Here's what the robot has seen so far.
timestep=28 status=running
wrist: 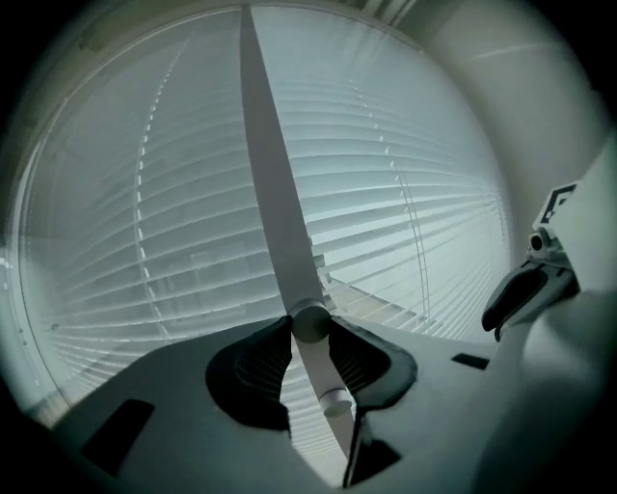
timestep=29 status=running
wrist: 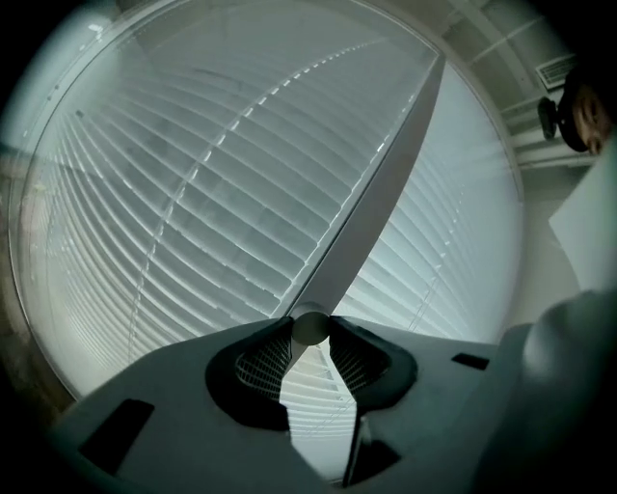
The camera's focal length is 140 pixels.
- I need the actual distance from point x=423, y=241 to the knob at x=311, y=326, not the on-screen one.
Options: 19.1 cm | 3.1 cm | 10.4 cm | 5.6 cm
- 19.1 cm
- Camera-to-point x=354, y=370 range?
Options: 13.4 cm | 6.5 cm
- 6.5 cm
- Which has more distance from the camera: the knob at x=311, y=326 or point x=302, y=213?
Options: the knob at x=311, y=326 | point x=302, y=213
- point x=302, y=213
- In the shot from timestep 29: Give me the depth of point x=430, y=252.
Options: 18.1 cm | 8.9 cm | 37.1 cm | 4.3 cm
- 18.1 cm
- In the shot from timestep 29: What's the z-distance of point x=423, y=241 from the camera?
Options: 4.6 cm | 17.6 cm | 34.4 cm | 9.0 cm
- 17.6 cm
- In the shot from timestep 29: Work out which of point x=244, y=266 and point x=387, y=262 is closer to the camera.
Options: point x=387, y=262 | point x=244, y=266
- point x=244, y=266
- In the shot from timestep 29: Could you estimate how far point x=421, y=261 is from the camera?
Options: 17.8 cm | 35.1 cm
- 17.8 cm
